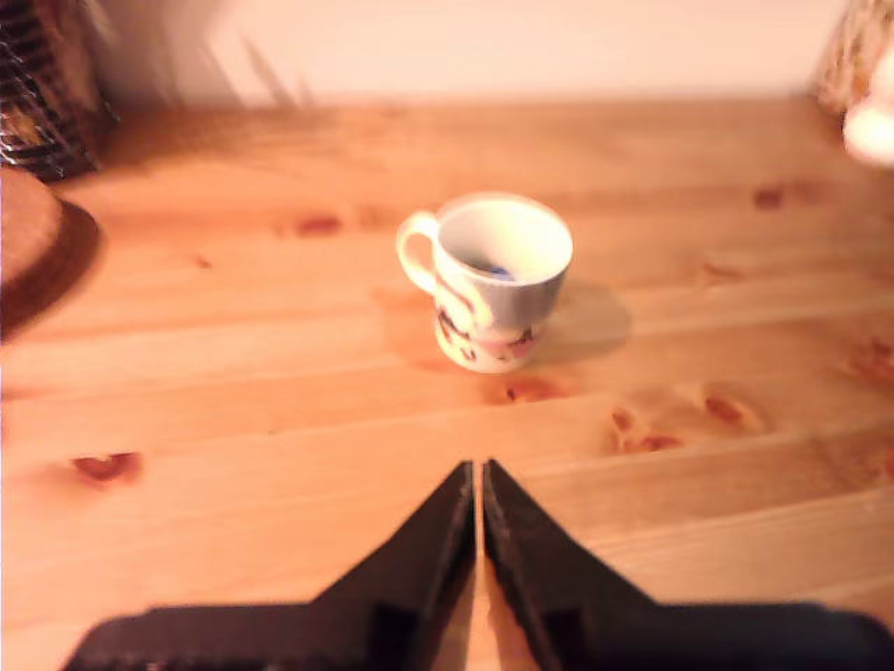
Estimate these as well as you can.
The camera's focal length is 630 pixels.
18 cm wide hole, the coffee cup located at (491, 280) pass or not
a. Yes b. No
a
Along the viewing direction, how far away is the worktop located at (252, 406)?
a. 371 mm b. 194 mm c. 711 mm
a
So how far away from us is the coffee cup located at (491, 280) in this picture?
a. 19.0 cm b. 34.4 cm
b
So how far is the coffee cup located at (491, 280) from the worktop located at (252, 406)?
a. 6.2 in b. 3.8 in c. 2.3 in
a
